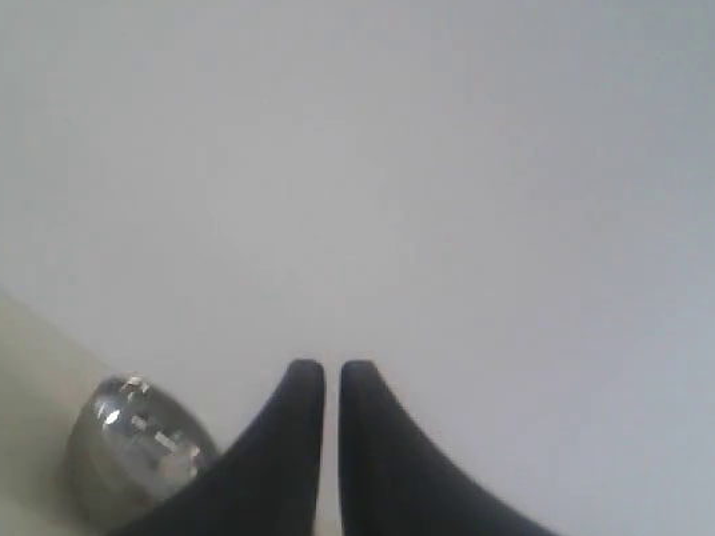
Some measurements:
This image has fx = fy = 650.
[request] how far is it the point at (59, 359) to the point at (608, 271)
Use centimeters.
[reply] 56.6 cm
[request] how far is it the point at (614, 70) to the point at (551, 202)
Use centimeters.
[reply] 13.6 cm
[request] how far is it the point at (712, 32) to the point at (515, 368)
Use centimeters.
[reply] 38.4 cm
